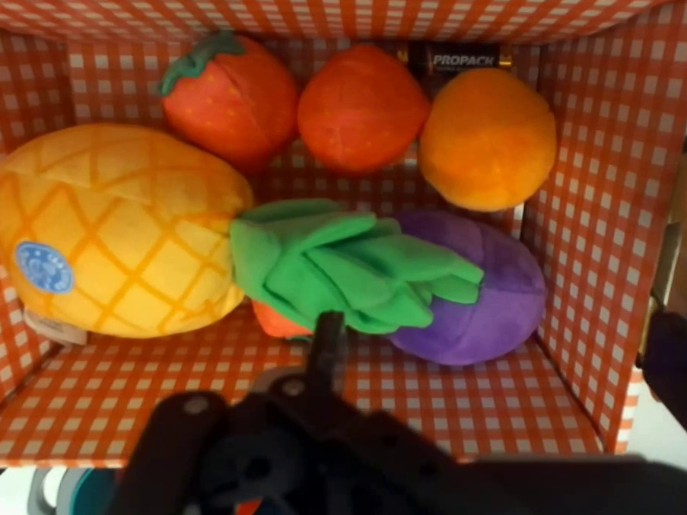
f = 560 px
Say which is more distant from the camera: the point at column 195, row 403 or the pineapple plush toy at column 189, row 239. the pineapple plush toy at column 189, row 239
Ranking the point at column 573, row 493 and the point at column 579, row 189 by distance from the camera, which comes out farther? the point at column 579, row 189
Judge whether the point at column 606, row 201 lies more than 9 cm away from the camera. yes
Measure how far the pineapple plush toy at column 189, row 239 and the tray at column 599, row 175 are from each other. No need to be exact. 15 cm
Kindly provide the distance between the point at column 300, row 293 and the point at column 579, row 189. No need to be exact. 12 cm
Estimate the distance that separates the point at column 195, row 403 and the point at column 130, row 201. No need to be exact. 10 cm
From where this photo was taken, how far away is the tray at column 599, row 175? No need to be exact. 20 cm
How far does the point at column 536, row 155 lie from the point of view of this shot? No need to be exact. 22 cm
